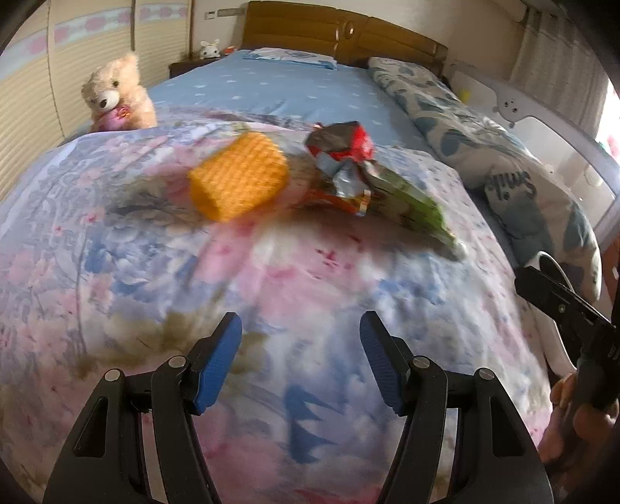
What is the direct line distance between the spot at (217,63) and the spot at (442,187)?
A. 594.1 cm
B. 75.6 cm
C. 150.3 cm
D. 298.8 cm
C
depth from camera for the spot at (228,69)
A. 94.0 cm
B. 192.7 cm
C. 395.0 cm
A
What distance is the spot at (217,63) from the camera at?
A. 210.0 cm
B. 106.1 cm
B
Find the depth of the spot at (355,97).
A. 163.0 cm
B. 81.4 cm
B
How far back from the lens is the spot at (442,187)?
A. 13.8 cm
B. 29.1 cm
B
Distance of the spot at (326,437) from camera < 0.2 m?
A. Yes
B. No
A
